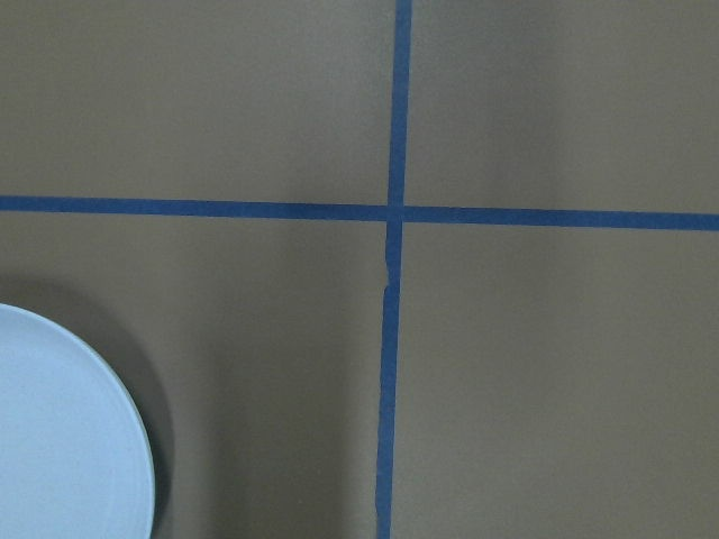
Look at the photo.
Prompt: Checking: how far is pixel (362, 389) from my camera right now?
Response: 32.1 centimetres

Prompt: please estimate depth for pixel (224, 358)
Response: 32.7 centimetres

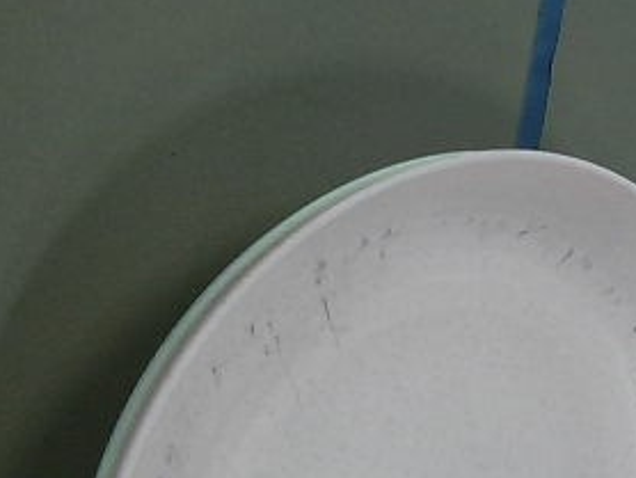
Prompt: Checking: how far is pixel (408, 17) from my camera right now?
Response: 30.5 centimetres

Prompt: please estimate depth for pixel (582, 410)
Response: 33.5 centimetres

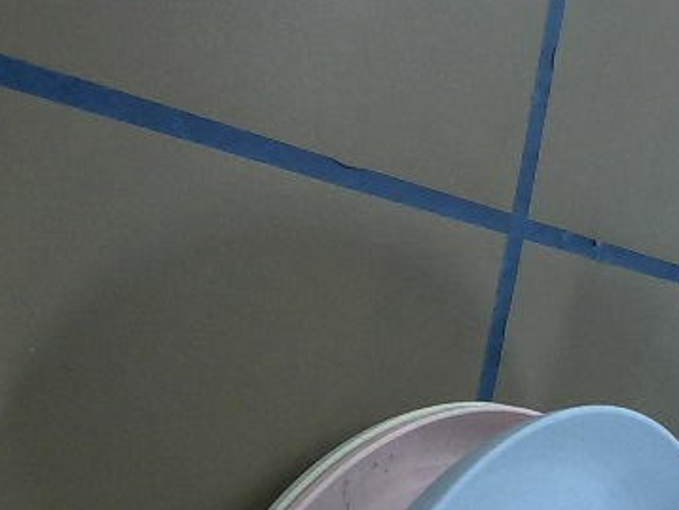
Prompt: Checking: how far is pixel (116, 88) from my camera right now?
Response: 31.3 centimetres

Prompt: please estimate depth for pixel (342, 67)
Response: 35.6 centimetres

